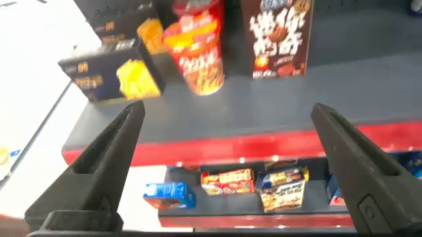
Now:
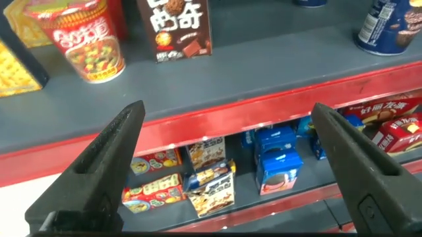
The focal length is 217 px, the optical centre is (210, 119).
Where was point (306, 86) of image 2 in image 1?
[407, 121]
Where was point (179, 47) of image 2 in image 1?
[274, 68]
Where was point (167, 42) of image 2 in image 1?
[264, 64]
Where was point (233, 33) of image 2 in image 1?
[329, 51]
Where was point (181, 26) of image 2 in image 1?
[280, 51]
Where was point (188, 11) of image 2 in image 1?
[289, 39]
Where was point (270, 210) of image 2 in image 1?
[335, 222]
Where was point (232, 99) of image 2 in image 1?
hidden
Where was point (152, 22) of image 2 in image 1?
[255, 48]
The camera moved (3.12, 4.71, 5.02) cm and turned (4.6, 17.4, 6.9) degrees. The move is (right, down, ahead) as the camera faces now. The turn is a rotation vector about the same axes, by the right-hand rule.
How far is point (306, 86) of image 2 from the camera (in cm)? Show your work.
Match in image 1: (407, 121)
Lens distortion: small
Without the rotation = (407, 121) rotated by (-4.6, -17.4, -6.9) degrees = (311, 121)
Parallax in y = 121 − 86 = 35 px
Pixels from centre = 121 − 119 = 2 px
Depth = (focal length × move down − pixels from centre × move ahead) / parallax = (217 × 4.71 − 2 × 5.02) / 35 = (1022.07 − 10.04) / 35 = 1012.03 / 35 = 28.9 cm
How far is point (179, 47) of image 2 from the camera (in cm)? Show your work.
Match in image 1: (274, 68)
Lens distortion: small
Without the rotation = (274, 68) rotated by (-4.6, -17.4, -6.9) degrees = (201, 85)
Parallax in y = 85 − 47 = 38 px
Pixels from centre = 85 − 119 = -34 px
Depth = (focal length × move down − pixels from centre × move ahead) / parallax = (217 × 4.71 − (-34) × 5.02) / 38 = (1022.07 − (-170.68)) / 38 = 1192.75 / 38 = 31.4 cm
